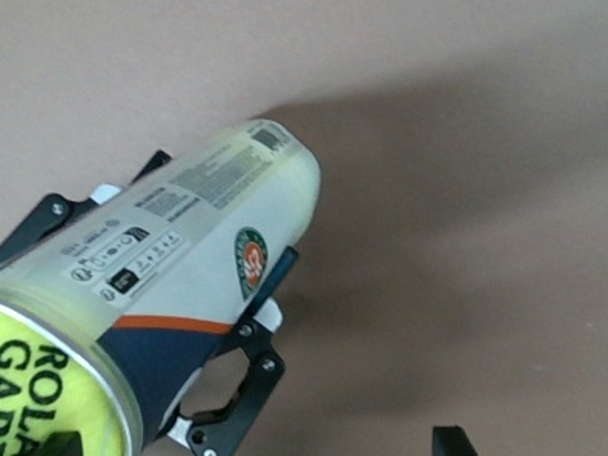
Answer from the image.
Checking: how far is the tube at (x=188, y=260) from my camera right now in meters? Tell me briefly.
Roughly 0.181 meters.

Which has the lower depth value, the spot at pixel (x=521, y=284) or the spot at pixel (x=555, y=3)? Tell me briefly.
Pretty sure it's the spot at pixel (x=555, y=3).

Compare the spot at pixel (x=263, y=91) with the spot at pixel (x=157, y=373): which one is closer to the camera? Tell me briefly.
I'd say the spot at pixel (x=157, y=373).

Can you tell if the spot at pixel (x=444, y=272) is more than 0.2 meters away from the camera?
Yes.

